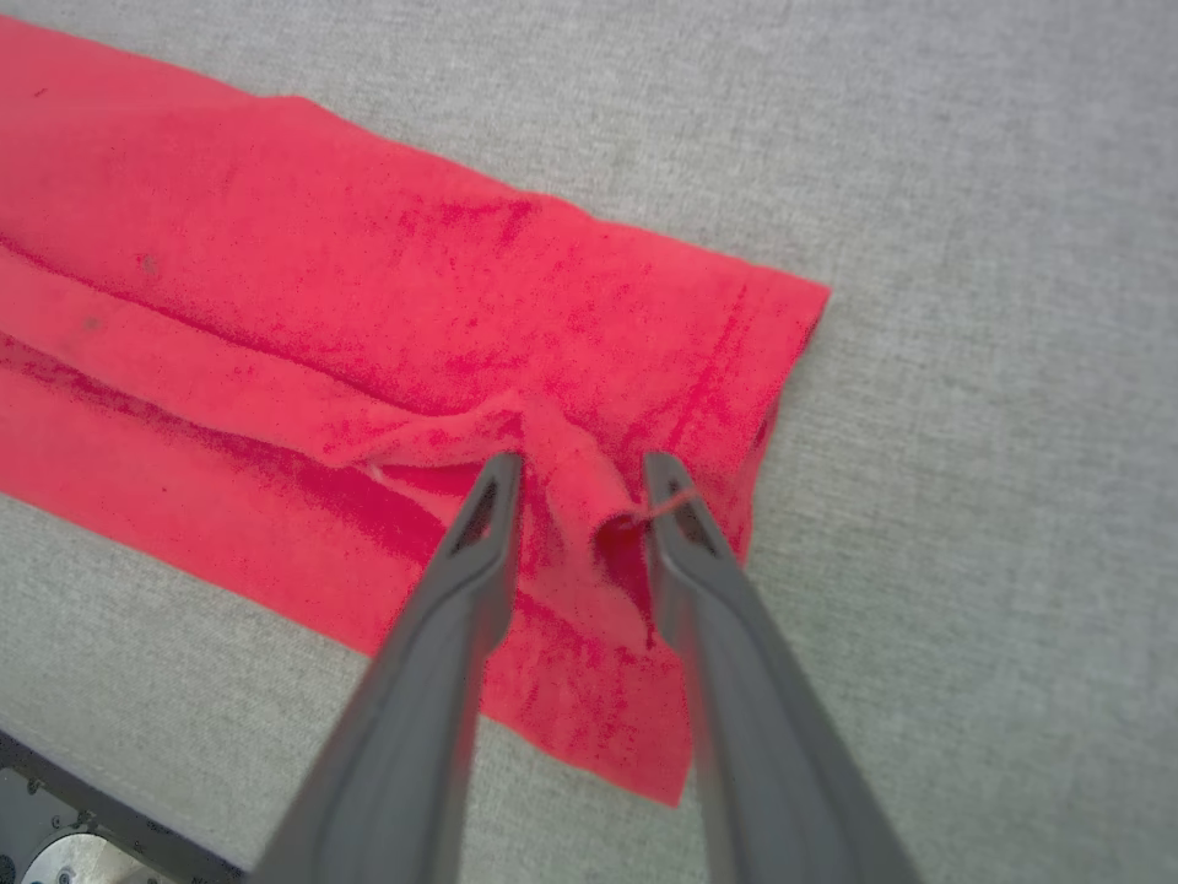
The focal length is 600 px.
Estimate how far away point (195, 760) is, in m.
0.160
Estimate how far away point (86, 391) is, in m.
0.163
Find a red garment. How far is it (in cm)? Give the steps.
Pixel: (200, 314)
Endpoints: (176, 565), (338, 118)
Size in the image = √((338 − 176)² + (565 − 118)²) = 475 px
Real size ≈ 12.6 cm
Distance from the camera = focal length × real size ÷ size in the image = 600 × 12.6 ÷ 475 = 15.9 cm
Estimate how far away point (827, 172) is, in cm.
15.2
